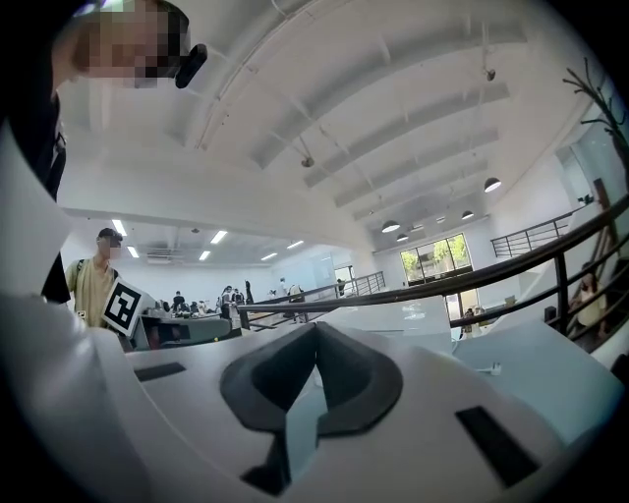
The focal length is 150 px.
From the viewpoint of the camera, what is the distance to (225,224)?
2.053m

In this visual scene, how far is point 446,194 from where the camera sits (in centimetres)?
415.9

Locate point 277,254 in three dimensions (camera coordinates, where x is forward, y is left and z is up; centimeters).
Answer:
(536.3, 141.8, -16.2)

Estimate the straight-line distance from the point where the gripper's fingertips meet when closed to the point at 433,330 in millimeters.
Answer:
285

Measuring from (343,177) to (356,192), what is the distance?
790 mm

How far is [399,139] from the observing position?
261.3 cm

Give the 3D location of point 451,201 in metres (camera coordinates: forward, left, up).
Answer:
(4.174, -4.968, 1.789)

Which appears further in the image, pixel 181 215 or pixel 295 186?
pixel 295 186

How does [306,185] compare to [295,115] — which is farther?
[306,185]

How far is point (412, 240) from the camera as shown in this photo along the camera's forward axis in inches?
209.32

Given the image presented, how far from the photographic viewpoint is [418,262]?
5.093 metres

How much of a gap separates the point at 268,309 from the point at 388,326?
1.428m

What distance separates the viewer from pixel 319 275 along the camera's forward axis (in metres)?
5.235

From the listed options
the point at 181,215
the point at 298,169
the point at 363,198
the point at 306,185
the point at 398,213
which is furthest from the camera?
the point at 398,213

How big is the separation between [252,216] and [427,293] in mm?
2616

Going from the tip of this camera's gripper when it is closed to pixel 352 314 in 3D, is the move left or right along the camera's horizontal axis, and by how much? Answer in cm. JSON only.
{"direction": "right", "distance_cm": 14.0}

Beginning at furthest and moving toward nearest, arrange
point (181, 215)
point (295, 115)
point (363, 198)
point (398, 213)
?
point (398, 213), point (363, 198), point (295, 115), point (181, 215)

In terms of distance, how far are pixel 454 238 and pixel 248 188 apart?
6965 mm

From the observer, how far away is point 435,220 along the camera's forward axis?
476.4 cm

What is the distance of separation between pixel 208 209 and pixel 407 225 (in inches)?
247.64

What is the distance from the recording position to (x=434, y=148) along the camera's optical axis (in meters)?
2.811

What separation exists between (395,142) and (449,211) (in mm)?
3823

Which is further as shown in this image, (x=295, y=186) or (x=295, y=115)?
(x=295, y=186)

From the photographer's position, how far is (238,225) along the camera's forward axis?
2222 millimetres

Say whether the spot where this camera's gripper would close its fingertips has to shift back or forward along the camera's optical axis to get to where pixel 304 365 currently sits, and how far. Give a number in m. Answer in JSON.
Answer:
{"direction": "back", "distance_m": 0.021}

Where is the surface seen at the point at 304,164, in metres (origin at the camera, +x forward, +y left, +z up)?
(2.108, 0.185, 1.336)

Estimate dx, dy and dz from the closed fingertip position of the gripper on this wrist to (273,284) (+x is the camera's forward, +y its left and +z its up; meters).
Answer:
(5.133, 1.544, -1.188)
